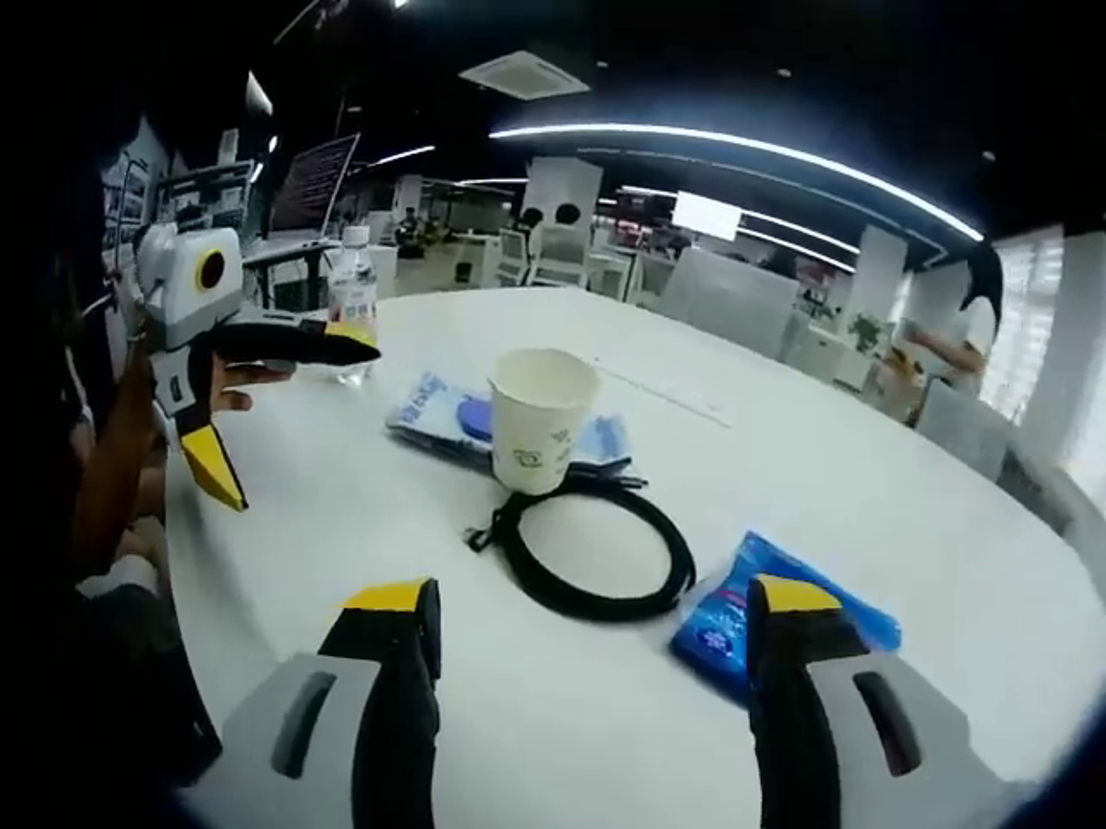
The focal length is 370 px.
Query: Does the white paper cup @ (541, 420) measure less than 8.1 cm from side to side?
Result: yes
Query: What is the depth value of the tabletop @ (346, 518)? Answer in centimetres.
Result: 20.6 cm
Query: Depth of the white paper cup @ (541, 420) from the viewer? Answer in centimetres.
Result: 20.7 cm
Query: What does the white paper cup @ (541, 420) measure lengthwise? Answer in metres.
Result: 0.100 m
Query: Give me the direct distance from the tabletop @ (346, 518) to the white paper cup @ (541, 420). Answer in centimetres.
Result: 15.3 cm
